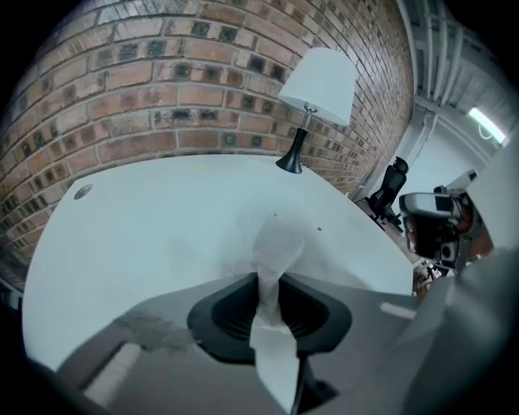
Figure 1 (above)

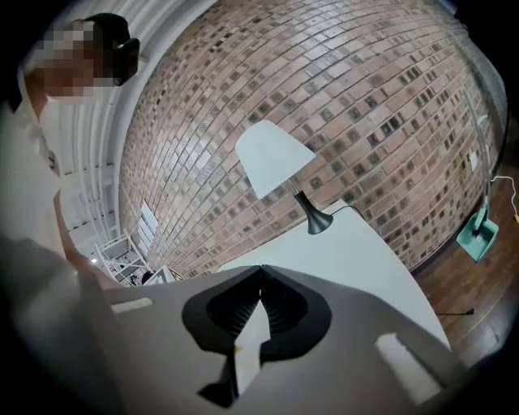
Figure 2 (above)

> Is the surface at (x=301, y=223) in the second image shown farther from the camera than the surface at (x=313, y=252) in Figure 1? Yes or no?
yes
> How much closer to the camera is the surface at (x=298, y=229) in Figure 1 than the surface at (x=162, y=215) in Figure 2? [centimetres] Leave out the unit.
65.7
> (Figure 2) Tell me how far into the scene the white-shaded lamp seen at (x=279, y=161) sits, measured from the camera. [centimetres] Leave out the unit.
27.6
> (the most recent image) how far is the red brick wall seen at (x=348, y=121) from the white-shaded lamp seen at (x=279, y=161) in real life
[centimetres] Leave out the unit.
35.7
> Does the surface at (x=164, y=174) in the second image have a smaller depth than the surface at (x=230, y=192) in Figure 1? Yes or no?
no
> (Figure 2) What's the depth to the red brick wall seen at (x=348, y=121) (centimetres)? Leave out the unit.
34.4
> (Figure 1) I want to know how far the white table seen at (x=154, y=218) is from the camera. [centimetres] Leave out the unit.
14.8
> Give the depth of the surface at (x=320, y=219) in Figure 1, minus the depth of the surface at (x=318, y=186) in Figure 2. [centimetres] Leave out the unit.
-21.5
